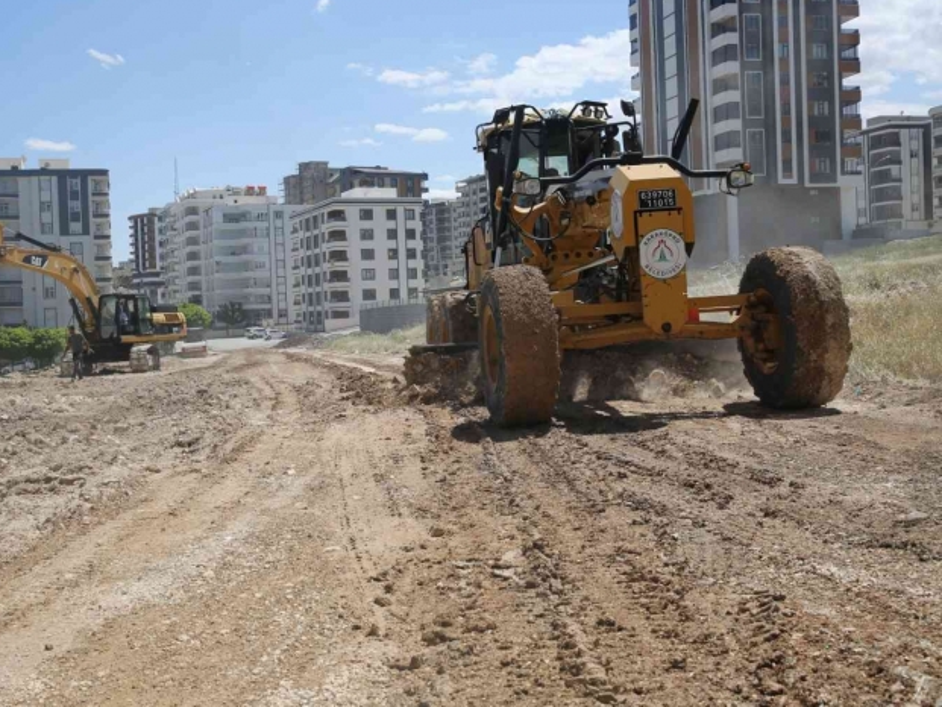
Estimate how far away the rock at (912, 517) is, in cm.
475.2
